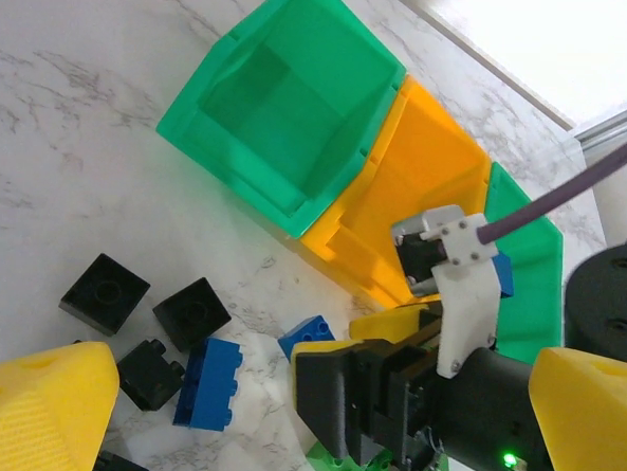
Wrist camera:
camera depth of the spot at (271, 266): 31 cm.
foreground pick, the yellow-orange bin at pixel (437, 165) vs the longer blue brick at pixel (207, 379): The longer blue brick.
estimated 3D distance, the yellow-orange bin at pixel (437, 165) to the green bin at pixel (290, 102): 16 cm.
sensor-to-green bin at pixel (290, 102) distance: 38 cm.
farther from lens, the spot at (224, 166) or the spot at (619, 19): The spot at (619, 19).
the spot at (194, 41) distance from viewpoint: 34 cm.
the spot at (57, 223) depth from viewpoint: 24 cm.
